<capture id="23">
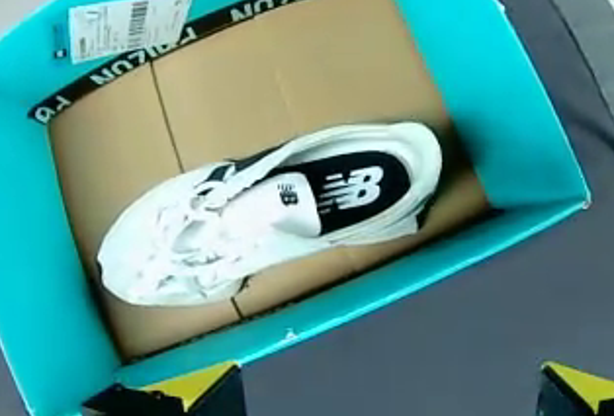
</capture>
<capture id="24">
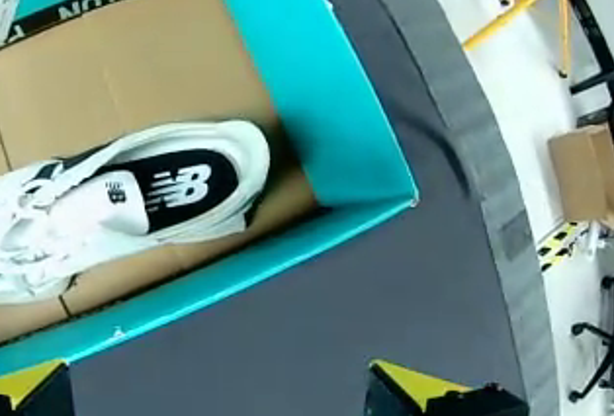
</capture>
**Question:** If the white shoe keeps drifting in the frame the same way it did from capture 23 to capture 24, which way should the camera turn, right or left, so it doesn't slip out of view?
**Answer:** left

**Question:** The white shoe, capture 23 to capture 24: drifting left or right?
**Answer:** left

